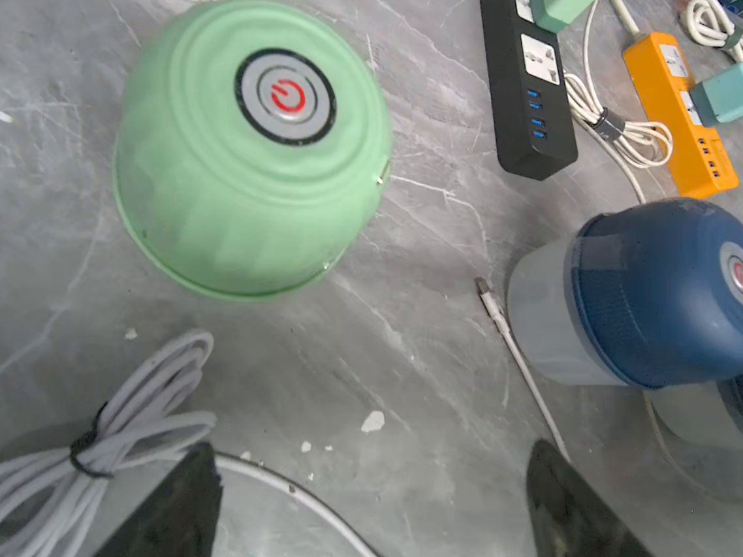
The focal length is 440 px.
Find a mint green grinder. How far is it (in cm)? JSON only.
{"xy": [256, 142], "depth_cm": 11.8}
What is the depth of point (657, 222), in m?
0.21
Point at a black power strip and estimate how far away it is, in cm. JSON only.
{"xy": [535, 134], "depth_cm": 30.2}
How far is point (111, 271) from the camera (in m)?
0.19
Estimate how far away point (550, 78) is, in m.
0.33
